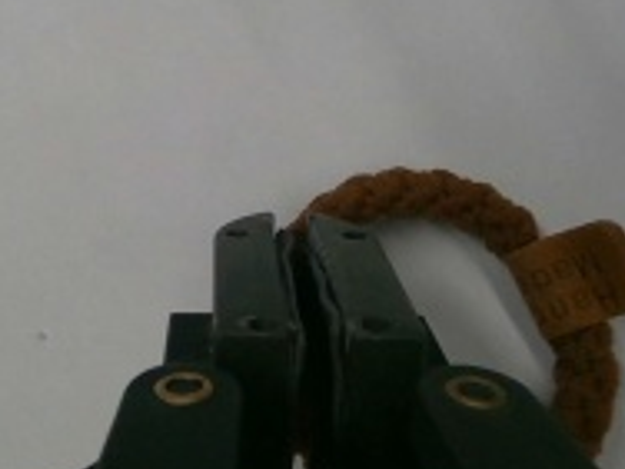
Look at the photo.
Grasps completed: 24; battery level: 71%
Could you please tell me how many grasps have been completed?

24 grasps

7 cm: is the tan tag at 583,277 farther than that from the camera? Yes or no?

Yes

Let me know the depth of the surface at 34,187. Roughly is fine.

Around 13 cm

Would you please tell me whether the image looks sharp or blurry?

Rather soft and blurry.

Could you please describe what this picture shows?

A dark two-fingered gripper is in front of a brown braided loop with a lettered tag, which lies on a plain whitish surface.

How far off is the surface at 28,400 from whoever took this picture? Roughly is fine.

Around 12 cm

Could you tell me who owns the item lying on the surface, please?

I can't tell from the photo.

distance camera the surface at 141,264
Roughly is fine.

Around 12 cm

